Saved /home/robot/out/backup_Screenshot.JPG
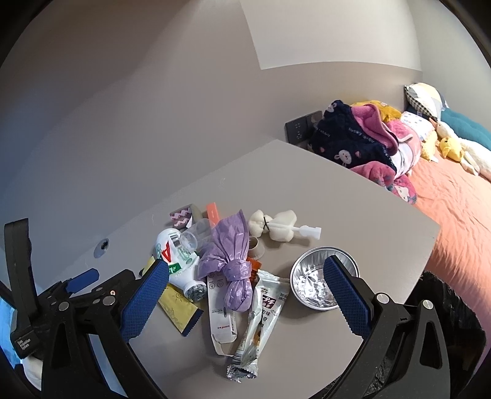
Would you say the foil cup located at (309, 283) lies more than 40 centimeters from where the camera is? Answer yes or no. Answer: No.
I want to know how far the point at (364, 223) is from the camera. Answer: 26.0 centimeters.
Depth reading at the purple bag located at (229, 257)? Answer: 21.0 centimeters.
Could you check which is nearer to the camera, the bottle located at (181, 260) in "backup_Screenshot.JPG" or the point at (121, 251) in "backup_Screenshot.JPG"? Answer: The bottle located at (181, 260) in "backup_Screenshot.JPG".
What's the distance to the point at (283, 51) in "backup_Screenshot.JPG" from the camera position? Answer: 39.5 centimeters.
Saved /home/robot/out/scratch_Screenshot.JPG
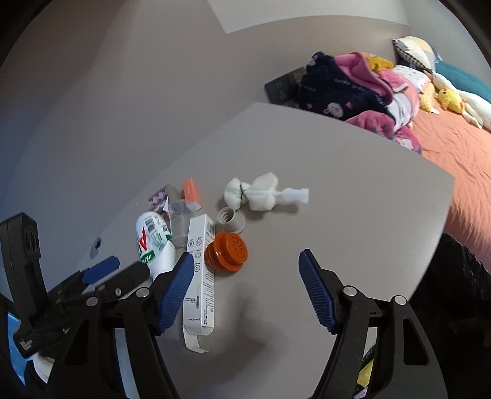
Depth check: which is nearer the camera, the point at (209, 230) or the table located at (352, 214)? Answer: The table located at (352, 214).
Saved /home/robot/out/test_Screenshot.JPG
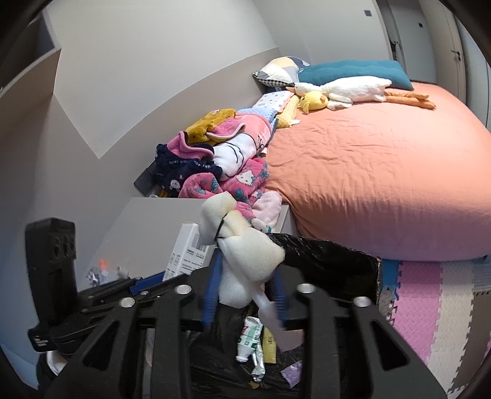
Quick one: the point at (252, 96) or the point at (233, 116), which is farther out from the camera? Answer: The point at (252, 96).
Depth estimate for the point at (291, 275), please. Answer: 8.9 centimeters.
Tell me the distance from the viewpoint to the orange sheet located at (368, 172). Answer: 64.0 centimeters.
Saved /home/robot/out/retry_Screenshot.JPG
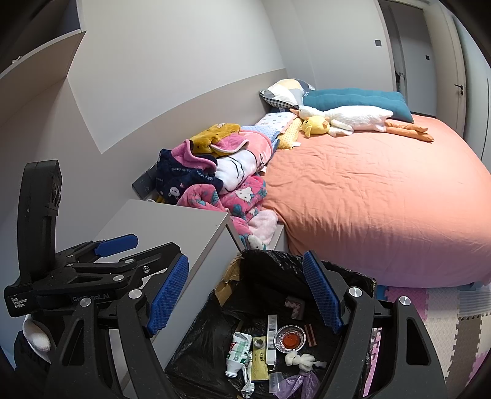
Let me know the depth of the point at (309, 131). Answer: 119.2 centimeters.
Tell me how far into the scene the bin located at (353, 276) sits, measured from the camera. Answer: 29.4 centimeters.
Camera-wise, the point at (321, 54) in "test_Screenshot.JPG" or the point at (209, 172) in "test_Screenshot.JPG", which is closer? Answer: The point at (209, 172) in "test_Screenshot.JPG".
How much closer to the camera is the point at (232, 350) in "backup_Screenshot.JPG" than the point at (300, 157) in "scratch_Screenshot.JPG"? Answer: 9.6 centimeters.
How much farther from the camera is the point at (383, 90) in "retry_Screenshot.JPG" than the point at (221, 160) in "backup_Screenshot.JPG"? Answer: 117.1 centimeters.
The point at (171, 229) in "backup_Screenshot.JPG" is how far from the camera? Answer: 30.5 centimeters.
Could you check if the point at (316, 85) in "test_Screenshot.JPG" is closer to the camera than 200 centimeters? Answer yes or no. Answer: Yes.
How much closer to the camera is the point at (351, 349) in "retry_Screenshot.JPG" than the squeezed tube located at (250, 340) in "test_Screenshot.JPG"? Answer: 36.1 centimeters.
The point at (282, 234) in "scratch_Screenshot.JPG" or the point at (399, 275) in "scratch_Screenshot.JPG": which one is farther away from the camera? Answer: The point at (282, 234) in "scratch_Screenshot.JPG".
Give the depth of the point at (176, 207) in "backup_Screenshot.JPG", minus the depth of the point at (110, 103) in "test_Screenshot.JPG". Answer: -11.0 centimeters.
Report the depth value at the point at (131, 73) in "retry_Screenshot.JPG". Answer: 53.6 centimeters.
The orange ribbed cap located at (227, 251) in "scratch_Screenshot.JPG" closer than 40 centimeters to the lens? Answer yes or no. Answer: Yes.
